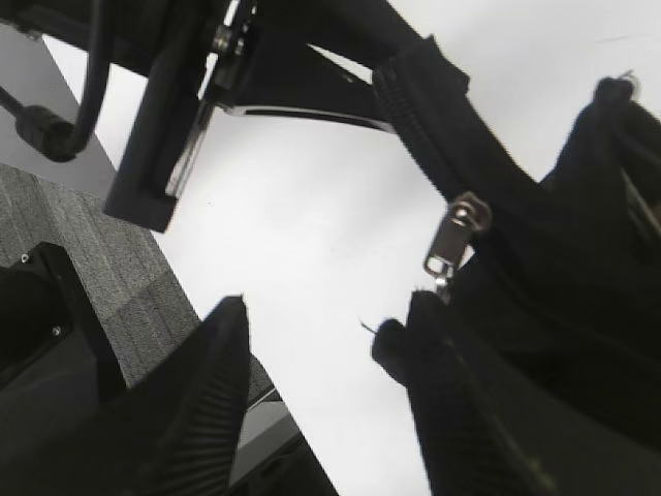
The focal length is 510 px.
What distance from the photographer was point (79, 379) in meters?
0.38

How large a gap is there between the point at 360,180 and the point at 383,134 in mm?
38

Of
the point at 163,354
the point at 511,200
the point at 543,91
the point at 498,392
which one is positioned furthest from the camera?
the point at 163,354

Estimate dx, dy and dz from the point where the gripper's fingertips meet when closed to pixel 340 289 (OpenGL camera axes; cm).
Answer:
(0.7, -1.8, -24.5)

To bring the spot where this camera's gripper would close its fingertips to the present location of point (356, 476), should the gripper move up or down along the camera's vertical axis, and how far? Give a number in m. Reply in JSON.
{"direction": "down", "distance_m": 0.136}

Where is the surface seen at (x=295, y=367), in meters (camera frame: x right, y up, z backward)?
(-0.026, -0.099, -0.364)

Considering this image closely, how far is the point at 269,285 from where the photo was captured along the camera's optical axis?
387mm

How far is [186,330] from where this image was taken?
1235mm

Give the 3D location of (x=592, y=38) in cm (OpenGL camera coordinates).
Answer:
(17.4, 12.7, -34.2)

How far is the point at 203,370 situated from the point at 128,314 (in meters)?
1.33

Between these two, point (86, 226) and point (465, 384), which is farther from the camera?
point (86, 226)

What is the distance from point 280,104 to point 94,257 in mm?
1353

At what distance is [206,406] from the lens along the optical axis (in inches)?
3.20

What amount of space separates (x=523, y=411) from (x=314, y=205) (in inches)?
12.58

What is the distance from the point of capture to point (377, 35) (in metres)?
0.17

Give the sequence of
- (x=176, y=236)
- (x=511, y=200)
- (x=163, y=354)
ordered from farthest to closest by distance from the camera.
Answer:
(x=163, y=354) → (x=176, y=236) → (x=511, y=200)

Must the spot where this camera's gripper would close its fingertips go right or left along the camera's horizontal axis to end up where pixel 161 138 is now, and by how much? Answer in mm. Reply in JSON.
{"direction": "left", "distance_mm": 53}

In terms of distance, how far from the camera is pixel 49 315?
0.39 metres

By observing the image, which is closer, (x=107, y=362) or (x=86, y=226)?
(x=107, y=362)

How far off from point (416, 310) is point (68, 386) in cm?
36.2

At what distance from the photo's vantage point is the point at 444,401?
9.1 cm

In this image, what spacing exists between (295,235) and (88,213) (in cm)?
122.8

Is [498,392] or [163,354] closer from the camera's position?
[498,392]

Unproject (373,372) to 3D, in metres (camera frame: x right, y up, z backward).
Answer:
(0.028, -0.097, -0.344)

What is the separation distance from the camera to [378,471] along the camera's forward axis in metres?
0.33

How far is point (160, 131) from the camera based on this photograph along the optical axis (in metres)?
0.16

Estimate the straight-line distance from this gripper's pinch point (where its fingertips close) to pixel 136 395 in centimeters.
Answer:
5.2
